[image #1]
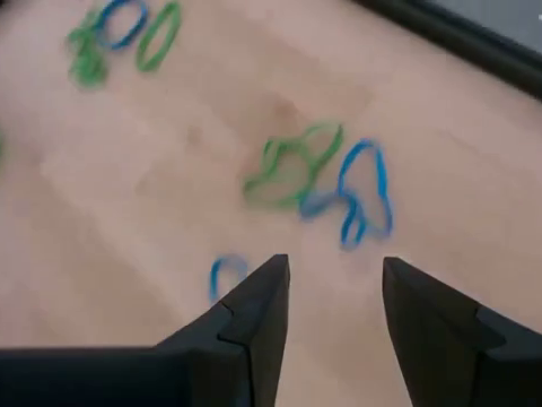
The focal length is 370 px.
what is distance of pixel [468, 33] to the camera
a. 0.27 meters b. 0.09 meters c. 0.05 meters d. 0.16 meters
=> a. 0.27 meters
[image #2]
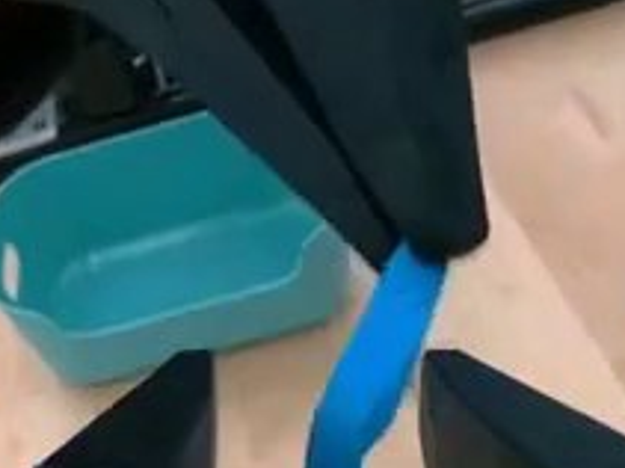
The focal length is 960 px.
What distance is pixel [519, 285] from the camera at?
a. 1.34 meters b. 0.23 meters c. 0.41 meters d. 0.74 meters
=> c. 0.41 meters
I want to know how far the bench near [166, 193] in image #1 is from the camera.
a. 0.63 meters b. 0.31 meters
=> b. 0.31 meters
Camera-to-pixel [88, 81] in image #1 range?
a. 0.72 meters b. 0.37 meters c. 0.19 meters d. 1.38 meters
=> b. 0.37 meters
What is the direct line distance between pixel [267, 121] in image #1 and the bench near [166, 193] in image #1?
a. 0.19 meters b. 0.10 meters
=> b. 0.10 meters
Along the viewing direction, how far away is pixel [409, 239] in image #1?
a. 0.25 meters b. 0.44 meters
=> a. 0.25 meters
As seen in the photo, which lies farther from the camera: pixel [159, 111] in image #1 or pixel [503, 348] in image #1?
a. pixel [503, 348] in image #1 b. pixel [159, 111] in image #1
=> b. pixel [159, 111] in image #1
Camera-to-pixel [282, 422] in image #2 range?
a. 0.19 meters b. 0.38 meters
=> b. 0.38 meters
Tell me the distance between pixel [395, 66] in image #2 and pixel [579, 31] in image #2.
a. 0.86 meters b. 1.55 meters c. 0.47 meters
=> c. 0.47 meters
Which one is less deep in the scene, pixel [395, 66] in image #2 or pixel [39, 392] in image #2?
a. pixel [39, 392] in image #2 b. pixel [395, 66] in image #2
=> b. pixel [395, 66] in image #2
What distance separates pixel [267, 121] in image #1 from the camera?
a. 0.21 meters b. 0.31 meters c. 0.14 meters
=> b. 0.31 meters
